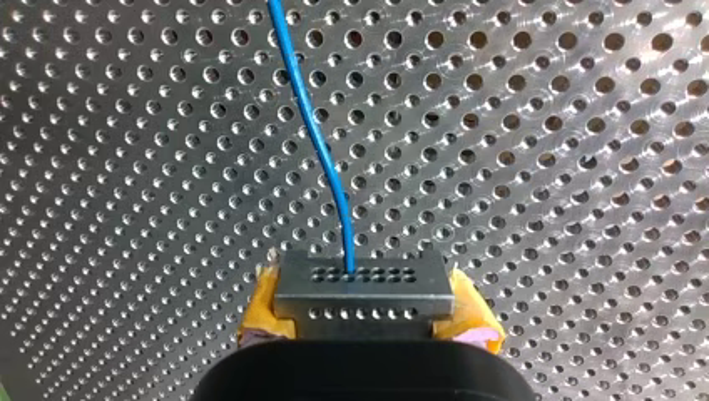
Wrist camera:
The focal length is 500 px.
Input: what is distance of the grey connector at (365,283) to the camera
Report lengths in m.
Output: I'd say 0.12 meters.
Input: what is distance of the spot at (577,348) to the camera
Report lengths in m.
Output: I'd say 0.32 meters.
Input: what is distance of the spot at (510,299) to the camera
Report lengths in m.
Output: I'd say 0.31 meters.
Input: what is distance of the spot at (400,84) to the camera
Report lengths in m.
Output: I'd say 0.26 meters.
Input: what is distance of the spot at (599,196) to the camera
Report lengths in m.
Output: I'd say 0.27 meters.
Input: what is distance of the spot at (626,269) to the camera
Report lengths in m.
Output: I'd say 0.29 meters.
